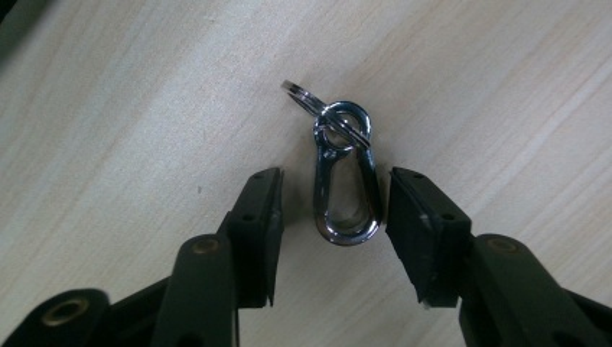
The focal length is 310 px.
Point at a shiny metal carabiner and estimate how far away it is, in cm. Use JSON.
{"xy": [345, 233], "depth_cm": 10.6}
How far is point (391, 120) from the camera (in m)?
0.106
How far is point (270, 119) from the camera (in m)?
0.103
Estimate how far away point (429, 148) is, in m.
0.109
